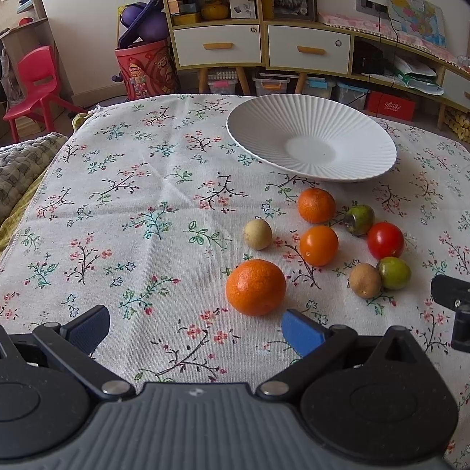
Is the pale round fruit at (x=257, y=230) too broad to fit between fingers with a 0.4 inches opening?
Answer:
Yes
Compared to the pale round fruit at (x=257, y=230), is the red tomato at (x=385, y=240) more to the left or to the right in this photo?
Answer:
Right
Destination is the white ribbed plate at (x=315, y=137). Moving the pale round fruit at (x=257, y=230) there: closer to the camera or farther from the camera?
Answer:
Farther
in the photo, does the white ribbed plate at (x=315, y=137) have to go down or up to get to the red tomato at (x=385, y=240)?
Answer:
Down
If a person carried the red tomato at (x=385, y=240) to the white ribbed plate at (x=315, y=137), would they be moving it farther from the camera or closer to the camera?
Answer:
Farther
To get to the white ribbed plate at (x=315, y=137), what vertical direction in the photo does the pale round fruit at (x=257, y=230) need to move in?
Answer:
Up
